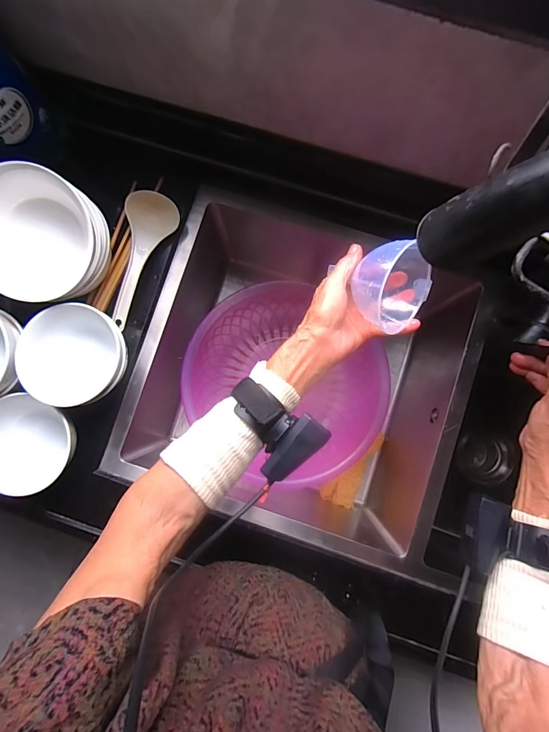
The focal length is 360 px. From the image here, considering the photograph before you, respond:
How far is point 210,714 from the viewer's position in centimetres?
21.6

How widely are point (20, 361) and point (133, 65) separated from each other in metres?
0.384

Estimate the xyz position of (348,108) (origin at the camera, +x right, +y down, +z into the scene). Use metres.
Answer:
(0.079, -0.278, 0.391)

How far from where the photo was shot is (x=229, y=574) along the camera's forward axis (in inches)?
16.34

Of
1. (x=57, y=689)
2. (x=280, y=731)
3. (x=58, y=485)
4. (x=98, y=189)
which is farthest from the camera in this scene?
(x=98, y=189)

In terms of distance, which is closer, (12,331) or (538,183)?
(538,183)

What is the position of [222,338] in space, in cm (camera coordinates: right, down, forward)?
(-10.2, -5.2, 68.8)

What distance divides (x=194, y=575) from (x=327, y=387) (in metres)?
0.409

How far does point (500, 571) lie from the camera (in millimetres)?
351

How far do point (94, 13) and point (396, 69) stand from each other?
1.075ft

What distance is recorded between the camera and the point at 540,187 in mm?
173

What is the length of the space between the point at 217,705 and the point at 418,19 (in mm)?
521

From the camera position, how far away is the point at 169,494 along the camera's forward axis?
0.291m

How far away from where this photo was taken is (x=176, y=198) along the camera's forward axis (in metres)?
0.531

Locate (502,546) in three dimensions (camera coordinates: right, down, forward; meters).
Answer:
(0.222, 0.177, 0.352)

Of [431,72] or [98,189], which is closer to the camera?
[431,72]

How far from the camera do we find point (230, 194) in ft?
1.797

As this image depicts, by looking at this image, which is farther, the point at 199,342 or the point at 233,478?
the point at 199,342

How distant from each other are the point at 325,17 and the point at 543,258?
268mm

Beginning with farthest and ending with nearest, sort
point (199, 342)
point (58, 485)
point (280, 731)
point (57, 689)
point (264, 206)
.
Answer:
1. point (199, 342)
2. point (264, 206)
3. point (58, 485)
4. point (280, 731)
5. point (57, 689)

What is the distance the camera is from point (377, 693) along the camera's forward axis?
0.351 m

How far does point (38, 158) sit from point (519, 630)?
0.799 m

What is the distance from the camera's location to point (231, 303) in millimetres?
620
